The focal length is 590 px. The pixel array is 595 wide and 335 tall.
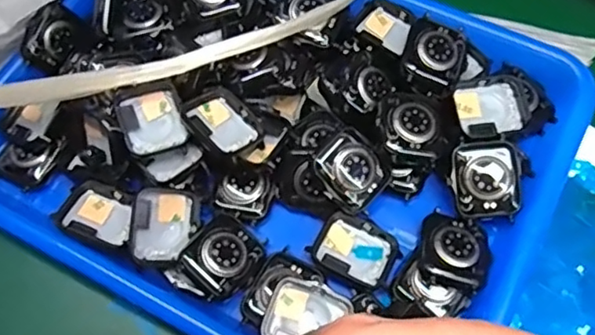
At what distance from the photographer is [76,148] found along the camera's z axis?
0.36 metres

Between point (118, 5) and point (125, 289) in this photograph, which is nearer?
point (125, 289)

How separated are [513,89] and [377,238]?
0.12m

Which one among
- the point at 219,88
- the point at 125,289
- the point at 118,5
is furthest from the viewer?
the point at 118,5

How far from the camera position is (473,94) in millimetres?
346

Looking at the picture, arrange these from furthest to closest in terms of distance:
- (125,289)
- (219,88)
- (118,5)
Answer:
1. (118,5)
2. (219,88)
3. (125,289)

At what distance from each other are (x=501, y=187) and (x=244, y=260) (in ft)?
0.48

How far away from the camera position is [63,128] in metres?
0.36

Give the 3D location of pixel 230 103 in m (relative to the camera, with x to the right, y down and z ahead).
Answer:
(-0.040, -0.038, 0.349)

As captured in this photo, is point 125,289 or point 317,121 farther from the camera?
point 317,121

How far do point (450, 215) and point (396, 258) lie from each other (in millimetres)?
40

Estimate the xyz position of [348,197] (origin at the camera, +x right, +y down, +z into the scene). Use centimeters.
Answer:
(2.8, 1.7, 32.7)

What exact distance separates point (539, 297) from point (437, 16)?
17.4 centimetres

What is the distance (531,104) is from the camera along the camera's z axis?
34.8 cm

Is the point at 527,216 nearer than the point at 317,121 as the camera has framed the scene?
Yes

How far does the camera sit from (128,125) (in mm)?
338

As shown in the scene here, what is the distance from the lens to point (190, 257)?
12.39 inches

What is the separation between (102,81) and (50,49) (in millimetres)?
76

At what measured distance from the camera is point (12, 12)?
0.36m

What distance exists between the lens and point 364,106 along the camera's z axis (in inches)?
13.69

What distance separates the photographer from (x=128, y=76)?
0.32m

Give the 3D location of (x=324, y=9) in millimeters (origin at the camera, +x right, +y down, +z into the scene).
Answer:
(16, -95, 355)

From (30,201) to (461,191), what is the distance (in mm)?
253
